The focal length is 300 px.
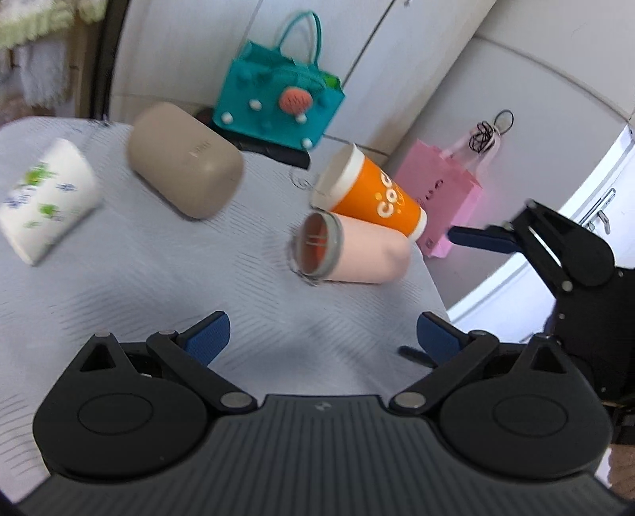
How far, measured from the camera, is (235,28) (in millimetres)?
604

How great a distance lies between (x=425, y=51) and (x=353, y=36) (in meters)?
0.27

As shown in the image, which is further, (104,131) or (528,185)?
(528,185)

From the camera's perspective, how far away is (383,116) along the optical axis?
0.98 meters

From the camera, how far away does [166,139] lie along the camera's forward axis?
0.21m

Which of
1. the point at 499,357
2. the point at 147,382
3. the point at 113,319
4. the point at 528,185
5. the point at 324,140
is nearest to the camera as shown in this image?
the point at 147,382

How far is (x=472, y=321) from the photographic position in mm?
878

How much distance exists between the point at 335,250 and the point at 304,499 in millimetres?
213

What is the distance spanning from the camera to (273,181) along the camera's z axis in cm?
34.9

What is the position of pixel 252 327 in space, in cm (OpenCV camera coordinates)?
(-5.3, 6.2, 21.3)

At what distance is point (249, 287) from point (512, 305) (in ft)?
3.12

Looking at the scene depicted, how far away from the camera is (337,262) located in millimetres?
245

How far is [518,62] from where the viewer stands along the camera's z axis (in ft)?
2.10

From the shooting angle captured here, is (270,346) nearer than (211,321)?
No

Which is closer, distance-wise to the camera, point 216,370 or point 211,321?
point 211,321

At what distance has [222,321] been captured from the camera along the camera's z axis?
127mm

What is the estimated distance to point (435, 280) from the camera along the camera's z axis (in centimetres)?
87.6

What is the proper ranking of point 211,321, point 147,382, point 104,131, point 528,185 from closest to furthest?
point 147,382 < point 211,321 < point 104,131 < point 528,185

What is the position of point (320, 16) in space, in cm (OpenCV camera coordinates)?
(-0.6, -62.7, 63.8)

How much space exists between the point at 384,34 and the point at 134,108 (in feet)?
2.55

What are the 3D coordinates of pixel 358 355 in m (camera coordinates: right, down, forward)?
(0.031, 0.094, 0.242)

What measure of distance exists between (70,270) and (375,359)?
0.863 feet

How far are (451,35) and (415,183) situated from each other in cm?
55.8
